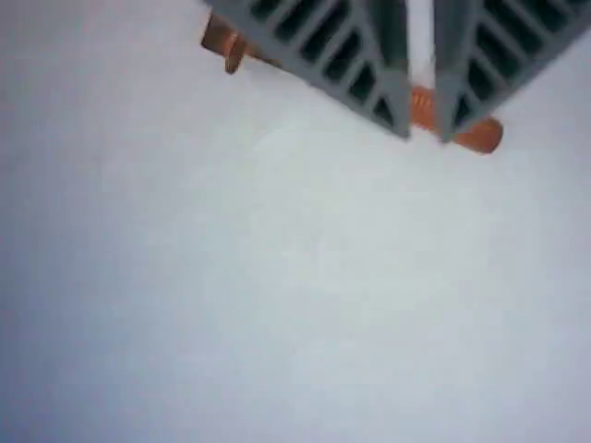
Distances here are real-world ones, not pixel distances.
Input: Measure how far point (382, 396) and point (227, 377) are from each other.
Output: 74 millimetres
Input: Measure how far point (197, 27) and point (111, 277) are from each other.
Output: 186 millimetres
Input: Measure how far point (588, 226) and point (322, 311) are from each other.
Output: 162 millimetres
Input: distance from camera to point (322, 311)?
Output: 216 millimetres
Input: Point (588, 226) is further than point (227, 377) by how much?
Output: 40 millimetres
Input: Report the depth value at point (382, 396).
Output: 199 millimetres
